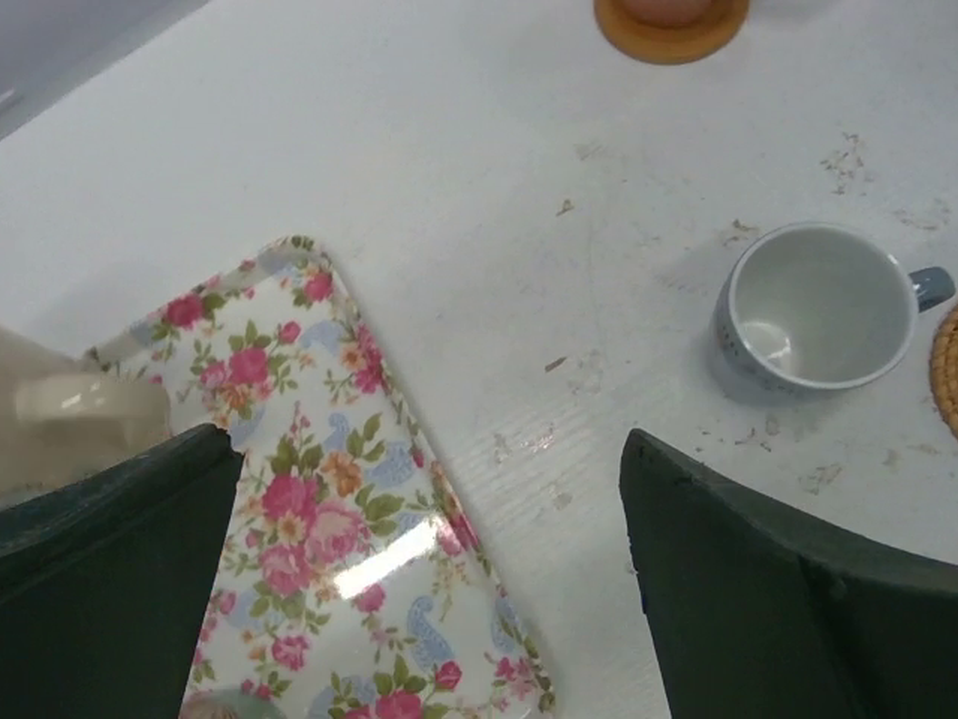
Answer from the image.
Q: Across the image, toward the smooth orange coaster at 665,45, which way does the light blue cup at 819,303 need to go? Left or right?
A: left
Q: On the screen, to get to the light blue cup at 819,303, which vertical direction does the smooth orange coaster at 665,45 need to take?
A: down
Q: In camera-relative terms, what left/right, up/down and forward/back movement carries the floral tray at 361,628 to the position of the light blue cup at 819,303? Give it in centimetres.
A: right 21.8 cm, up 16.3 cm and back 2.9 cm
